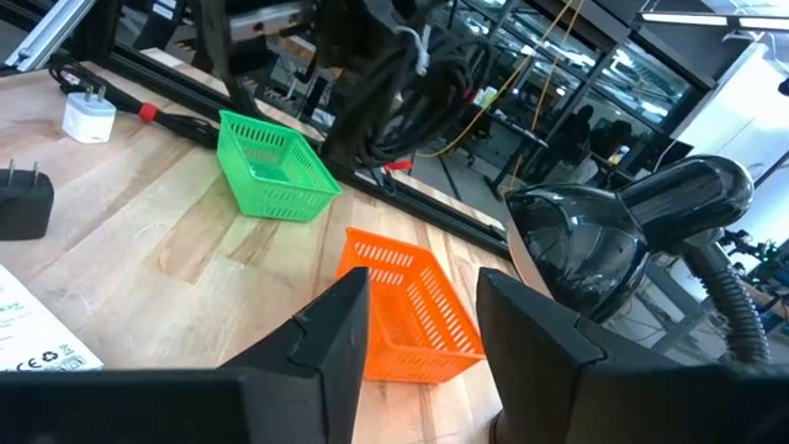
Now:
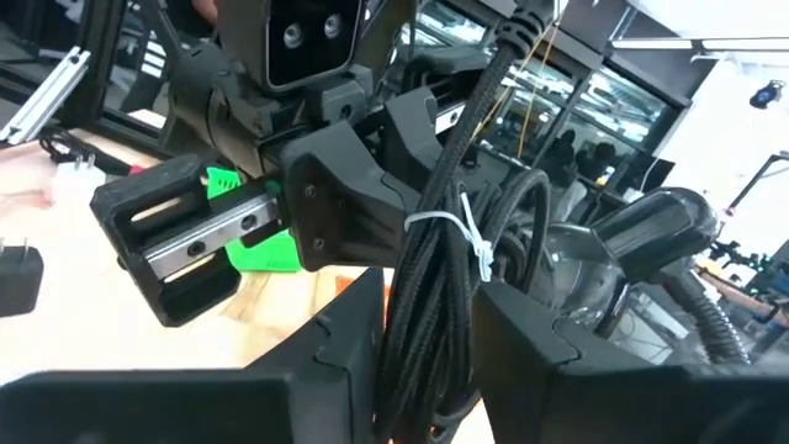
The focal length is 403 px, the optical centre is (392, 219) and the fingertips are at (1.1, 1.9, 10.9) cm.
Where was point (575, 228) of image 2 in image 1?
[596, 192]
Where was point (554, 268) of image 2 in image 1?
[572, 231]
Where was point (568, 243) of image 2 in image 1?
[590, 207]
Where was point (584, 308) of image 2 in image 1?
[599, 275]
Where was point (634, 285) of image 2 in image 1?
[654, 255]
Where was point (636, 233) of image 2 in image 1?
[661, 202]
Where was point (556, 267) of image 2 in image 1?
[575, 230]
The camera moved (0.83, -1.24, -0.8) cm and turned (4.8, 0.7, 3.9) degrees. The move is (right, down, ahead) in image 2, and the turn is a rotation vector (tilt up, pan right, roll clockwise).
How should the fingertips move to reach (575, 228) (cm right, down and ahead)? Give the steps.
Match in image 1: (596, 192)
Lens distortion: small
Corrected for the turn = (596, 192) rotated by (-4.8, -0.7, -3.9) degrees = (588, 212)
Parallax in y = 212 - 228 = -16 px
Pixels from centre = 212 - 219 = -7 px
Depth = (focal length × move down - pixels from centre × move ahead) / parallax = (403 × (-1.24) - (-7) × (-0.8)) / (-16) = (-499.72 - 5.6) / (-16) = -505.32 / (-16) = 31.6 cm
Right of the camera = (x - centre x) × depth / focal length = (575 - 392) × 31.6 / 403 = 14.3 cm
Down from the camera = (y - centre y) × depth / focal length = (228 - 219) × 31.6 / 403 = 0.7 cm
Offset = (right, down, depth) - fingertips = (14.3, 0.7, 31.6) - (1.1, 1.9, 10.9) = (13.2, -1.2, 20.7) cm
Between the fingers? no
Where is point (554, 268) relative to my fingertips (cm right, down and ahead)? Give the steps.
Match in image 1: (572, 231)
Lens distortion: small
Corrected for the turn = (572, 231) rotated by (-4.8, -0.7, -3.9) degrees = (569, 253)
Parallax in x = 569 - 554 = 15 px
Pixels from centre = 569 - 392 = 177 px
Depth = (focal length × move right - pixels from centre × move ahead) / parallax = (403 × 0.83 - 177 × (-0.8)) / 15 = (334.49 - (-141.6)) / 15 = 476.09 / 15 = 31.7 cm
Right of the camera = (x - centre x) × depth / focal length = (554 - 392) × 31.7 / 403 = 12.7 cm
Down from the camera = (y - centre y) × depth / focal length = (268 - 219) × 31.7 / 403 = 3.9 cm
Offset = (right, down, depth) - fingertips = (12.7, 3.9, 31.7) - (1.1, 1.9, 10.9) = (11.6, 2.0, 20.8) cm
Between the fingers? no
